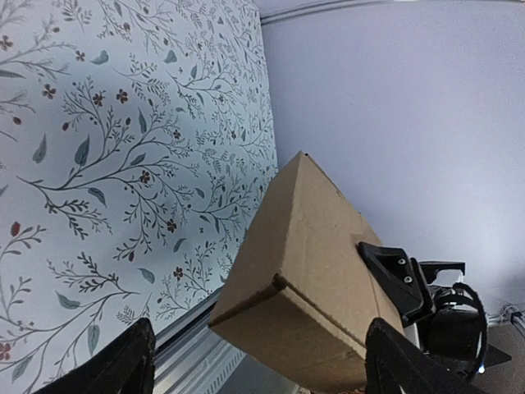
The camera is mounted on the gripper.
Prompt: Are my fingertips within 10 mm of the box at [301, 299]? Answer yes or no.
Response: no

